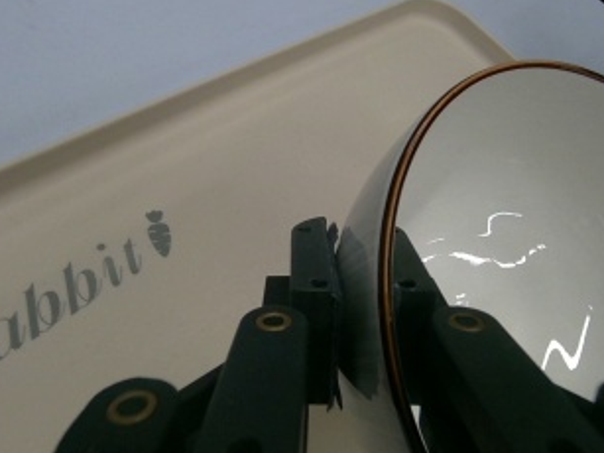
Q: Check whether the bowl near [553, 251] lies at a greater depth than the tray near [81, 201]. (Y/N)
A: N
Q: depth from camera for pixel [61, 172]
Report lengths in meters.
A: Around 0.164 m.
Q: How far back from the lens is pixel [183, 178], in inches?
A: 7.2 in, roughly.
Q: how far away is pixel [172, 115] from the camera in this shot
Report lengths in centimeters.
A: That's 19.0 cm.
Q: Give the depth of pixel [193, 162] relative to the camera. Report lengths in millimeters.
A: Close to 187 mm.
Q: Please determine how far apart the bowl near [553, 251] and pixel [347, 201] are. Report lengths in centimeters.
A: Estimated: 9.9 cm.
